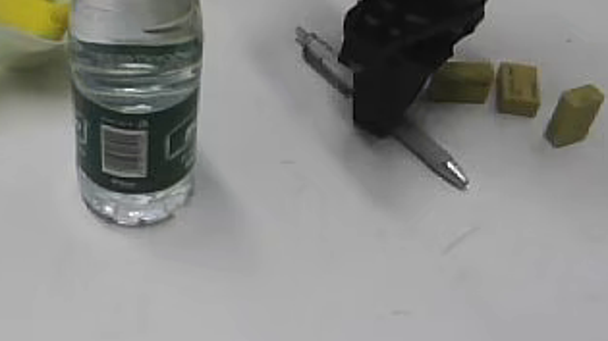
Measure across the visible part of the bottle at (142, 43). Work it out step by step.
Real size: about 5.5 cm
Edges: (70, 43), (201, 43)
Apparent size = 201 - 70 = 131 px
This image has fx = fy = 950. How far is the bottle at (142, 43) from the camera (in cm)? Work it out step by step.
Distance = focal length * real size / apparent size = 950 * 5.5 / 131 = 39.9 cm
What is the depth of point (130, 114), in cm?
40.9
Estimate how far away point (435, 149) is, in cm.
51.0
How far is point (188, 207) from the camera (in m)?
0.48
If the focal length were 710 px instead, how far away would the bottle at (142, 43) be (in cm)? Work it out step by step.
Distance = focal length * real size / apparent size = 710 * 5.5 / 131 = 29.8 cm
